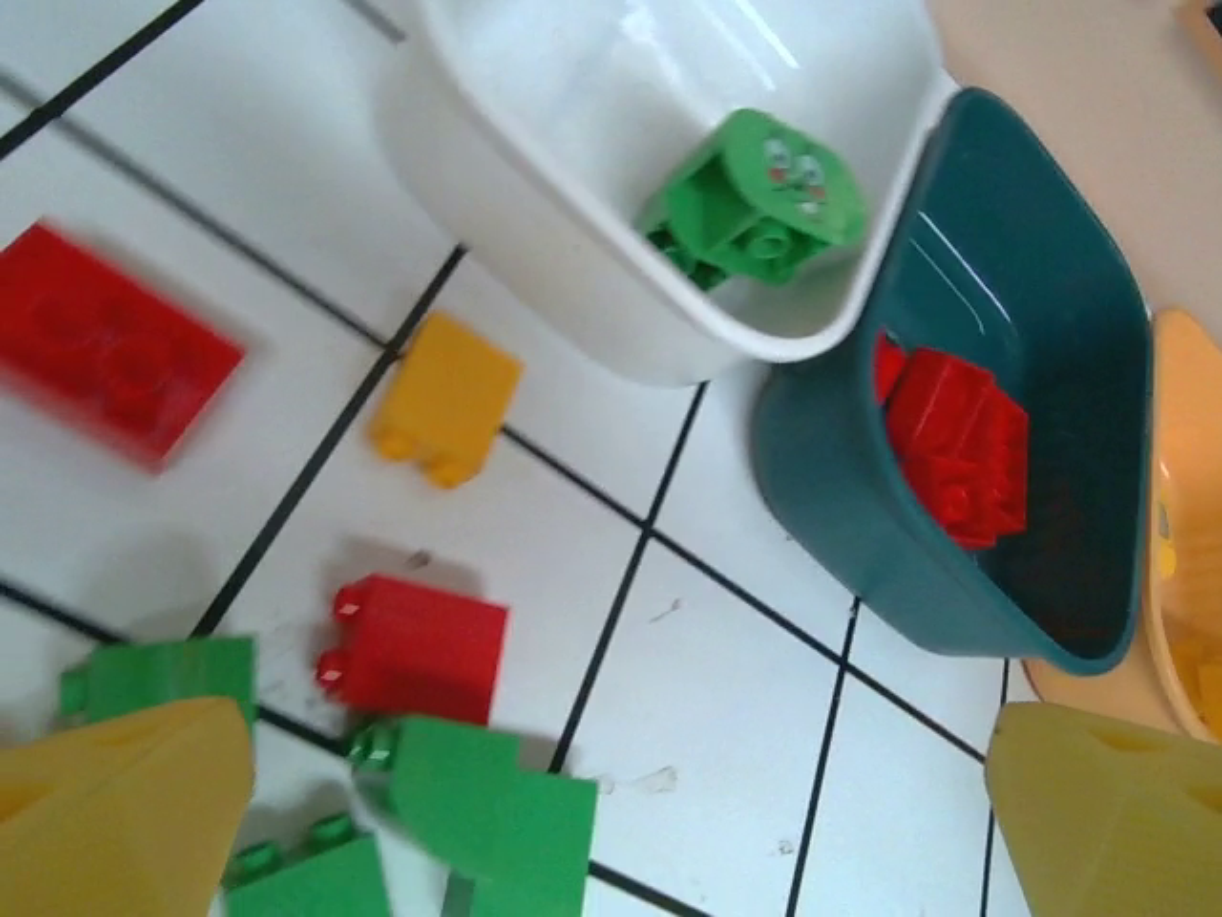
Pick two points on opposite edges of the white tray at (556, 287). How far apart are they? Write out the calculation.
True size ≈ 17.2 cm
Opposite edges: (411, 192), (904, 192)
Apparent size = 904 - 411 = 493 px
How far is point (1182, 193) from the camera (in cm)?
49.9
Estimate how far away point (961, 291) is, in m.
0.404
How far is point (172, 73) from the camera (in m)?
0.206
